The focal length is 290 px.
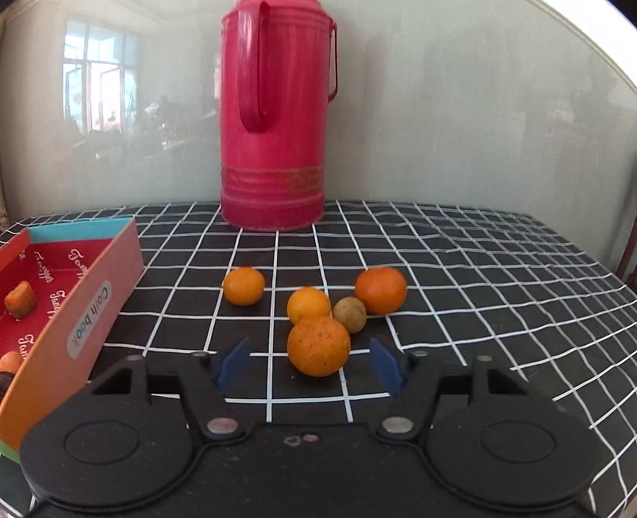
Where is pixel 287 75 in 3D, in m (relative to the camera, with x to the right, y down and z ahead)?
(-0.026, -0.215, 0.273)

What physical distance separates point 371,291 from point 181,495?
0.197 meters

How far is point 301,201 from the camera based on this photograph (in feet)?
1.192

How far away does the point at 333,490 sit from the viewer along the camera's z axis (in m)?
0.040

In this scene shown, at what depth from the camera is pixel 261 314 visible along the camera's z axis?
230mm

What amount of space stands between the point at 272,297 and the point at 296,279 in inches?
1.33

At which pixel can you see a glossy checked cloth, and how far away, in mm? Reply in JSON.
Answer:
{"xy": [458, 255], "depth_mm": 334}

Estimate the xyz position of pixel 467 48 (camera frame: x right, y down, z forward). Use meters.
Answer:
(0.287, -0.407, 0.368)

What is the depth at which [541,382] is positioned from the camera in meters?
0.163

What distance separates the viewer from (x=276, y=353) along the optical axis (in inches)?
7.68

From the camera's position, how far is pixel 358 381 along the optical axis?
0.177 m

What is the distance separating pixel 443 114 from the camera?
435 millimetres

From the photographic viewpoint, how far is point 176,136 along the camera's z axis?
1.373 feet

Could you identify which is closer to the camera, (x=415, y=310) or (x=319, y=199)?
(x=415, y=310)

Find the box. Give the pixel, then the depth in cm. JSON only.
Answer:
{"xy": [92, 303], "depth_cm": 16.7}

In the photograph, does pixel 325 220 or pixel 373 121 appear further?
pixel 373 121

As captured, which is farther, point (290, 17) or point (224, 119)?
point (224, 119)

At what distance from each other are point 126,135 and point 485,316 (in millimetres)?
578

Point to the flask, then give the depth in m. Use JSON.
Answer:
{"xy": [275, 120], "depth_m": 0.299}

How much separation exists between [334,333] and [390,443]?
12.1cm
